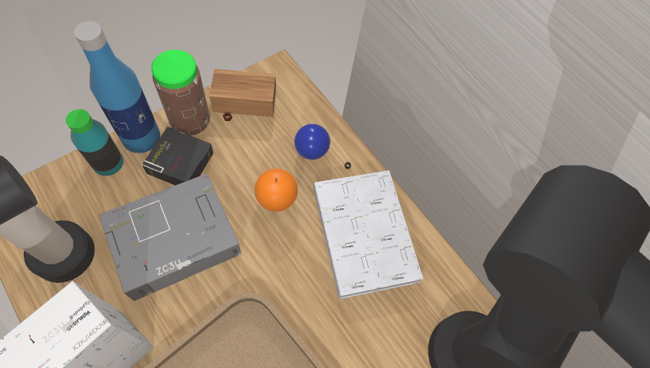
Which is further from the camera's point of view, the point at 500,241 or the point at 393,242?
the point at 393,242

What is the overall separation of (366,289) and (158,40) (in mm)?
1598

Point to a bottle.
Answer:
(117, 91)

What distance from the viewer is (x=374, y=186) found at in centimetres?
71.8

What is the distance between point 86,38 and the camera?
1.749 feet

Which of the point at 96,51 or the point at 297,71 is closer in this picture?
the point at 96,51

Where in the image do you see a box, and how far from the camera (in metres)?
(177, 157), 0.700 metres

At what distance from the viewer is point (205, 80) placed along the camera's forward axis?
1803 millimetres

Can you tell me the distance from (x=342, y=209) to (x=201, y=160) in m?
0.225

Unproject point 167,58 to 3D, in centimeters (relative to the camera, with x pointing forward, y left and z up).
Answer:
(64.9, 21.9, 17.4)

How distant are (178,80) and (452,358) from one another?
51.7 cm

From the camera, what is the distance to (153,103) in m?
1.739

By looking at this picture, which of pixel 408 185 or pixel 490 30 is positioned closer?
pixel 490 30

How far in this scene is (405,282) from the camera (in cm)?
65.5

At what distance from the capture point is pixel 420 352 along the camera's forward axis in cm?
63.6

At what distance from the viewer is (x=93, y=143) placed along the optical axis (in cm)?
63.5

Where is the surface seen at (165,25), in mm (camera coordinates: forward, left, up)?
(1908, 654, 648)

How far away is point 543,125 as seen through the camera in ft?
2.294

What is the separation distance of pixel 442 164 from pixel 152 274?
2.035 feet
